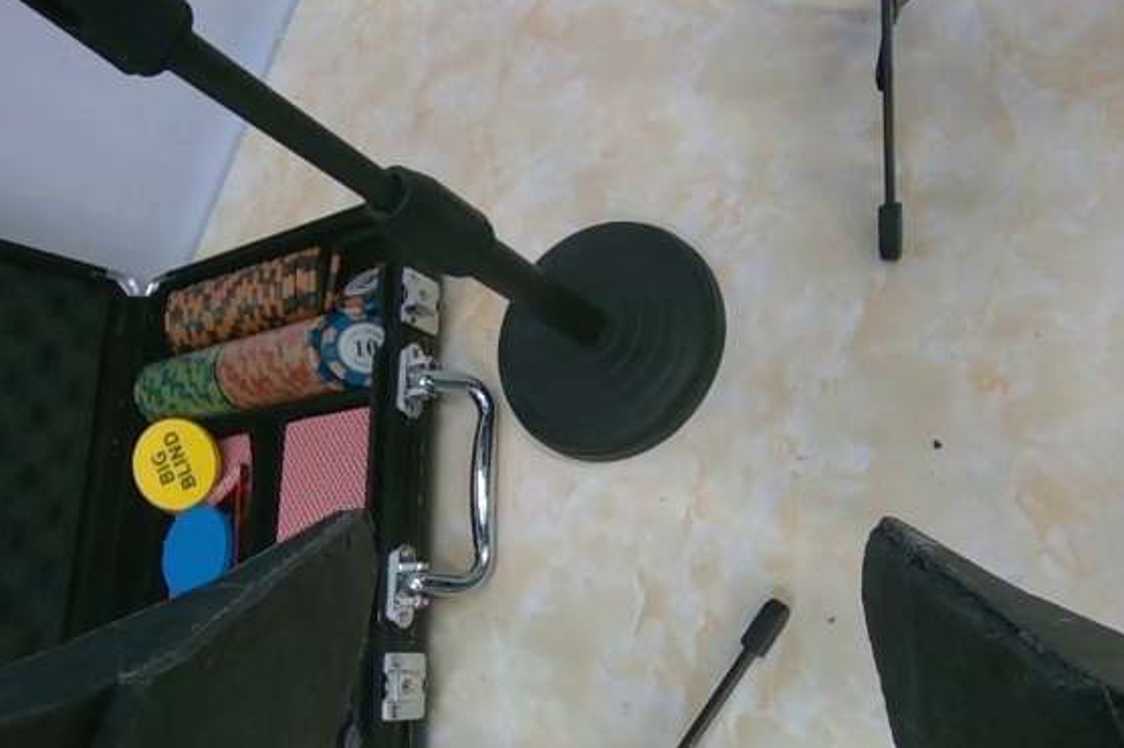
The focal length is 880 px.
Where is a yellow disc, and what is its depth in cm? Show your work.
Pixel: (176, 456)
Opposite edges: (176, 420), (176, 511)
Span in the image = 511 - 420 = 91 px
True span ~ 5.0 cm
Distance from the camera = focal length * true span / span in the image = 880 * 5.0 / 91 = 48.4 cm
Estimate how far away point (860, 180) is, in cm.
35.8
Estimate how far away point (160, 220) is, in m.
0.585
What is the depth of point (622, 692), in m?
0.356
